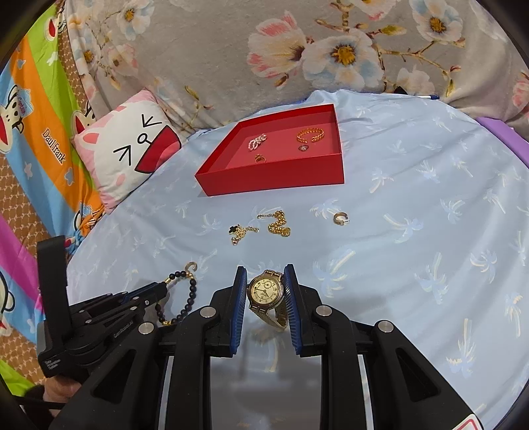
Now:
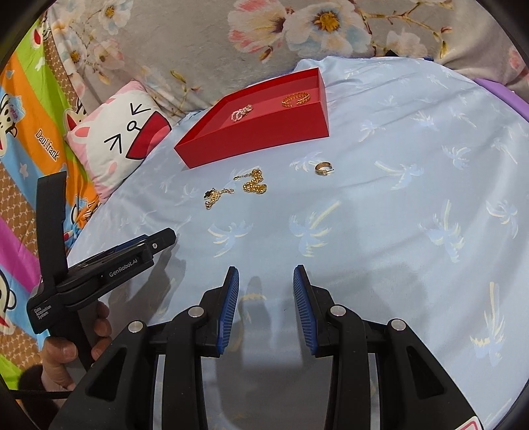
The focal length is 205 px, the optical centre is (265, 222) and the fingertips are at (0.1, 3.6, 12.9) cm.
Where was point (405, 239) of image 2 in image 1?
[403, 286]
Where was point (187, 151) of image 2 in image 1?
[207, 180]
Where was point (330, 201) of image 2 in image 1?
[346, 251]
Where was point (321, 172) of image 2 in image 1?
[338, 221]
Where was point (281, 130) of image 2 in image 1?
[301, 174]
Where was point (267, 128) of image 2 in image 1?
[290, 171]
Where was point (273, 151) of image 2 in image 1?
[292, 192]
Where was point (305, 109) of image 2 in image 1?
[324, 159]
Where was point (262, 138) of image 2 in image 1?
[282, 178]
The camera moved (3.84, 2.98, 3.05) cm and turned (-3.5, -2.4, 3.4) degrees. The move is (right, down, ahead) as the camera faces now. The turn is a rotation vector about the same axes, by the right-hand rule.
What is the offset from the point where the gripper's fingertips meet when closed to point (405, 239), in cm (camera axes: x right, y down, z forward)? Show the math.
Match in image 1: (403, 286)
Lens distortion: too large to triangulate
Depth ≈ 11.8 cm
Right of the camera ≈ 9.7 cm
Down from the camera ≈ 1.2 cm
From the fingertips = (right, down, depth) - fingertips = (9.7, 1.2, 11.8) - (0.1, 3.6, 12.9) = (9.6, -2.4, -1.1) cm
Would closing now pinch that exact spot? no
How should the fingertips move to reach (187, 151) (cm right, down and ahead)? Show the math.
Match in image 1: (207, 180)
Lens distortion: too large to triangulate
Depth ≈ 30.2 cm
Right of the camera ≈ -12.8 cm
Down from the camera ≈ -11.6 cm
From the fingertips = (right, down, depth) - fingertips = (-12.8, -11.6, 30.2) - (0.1, 3.6, 12.9) = (-12.9, -15.2, 17.3) cm
Would closing now pinch that exact spot? no
